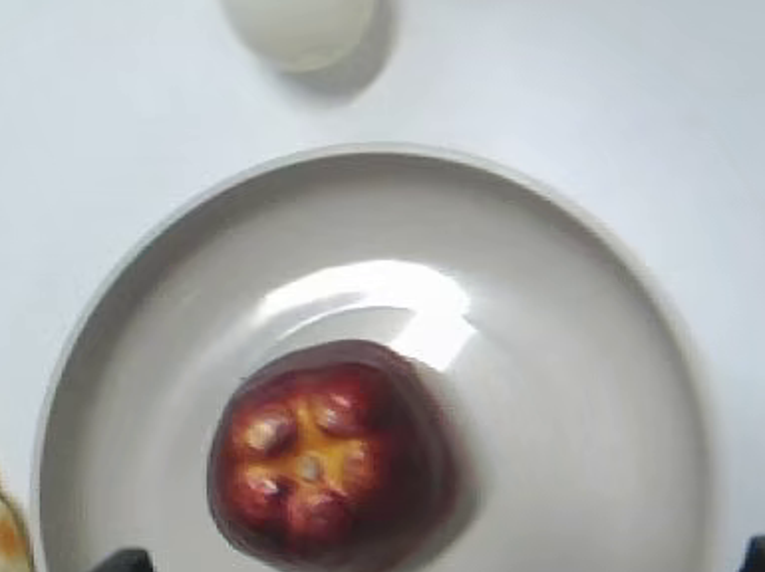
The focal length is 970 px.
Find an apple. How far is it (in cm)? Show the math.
Location: (332, 475)
Edges: (224, 536), (432, 398)
Size in the image = sqrt((432 - 224)**2 + (536 - 398)**2) = 250 px
Physical size ~ 7.5 cm
Distance = focal length * physical size / size in the image = 970 * 7.5 / 250 = 29.1 cm
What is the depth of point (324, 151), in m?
0.304
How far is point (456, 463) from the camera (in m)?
0.306
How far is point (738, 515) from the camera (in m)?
0.304
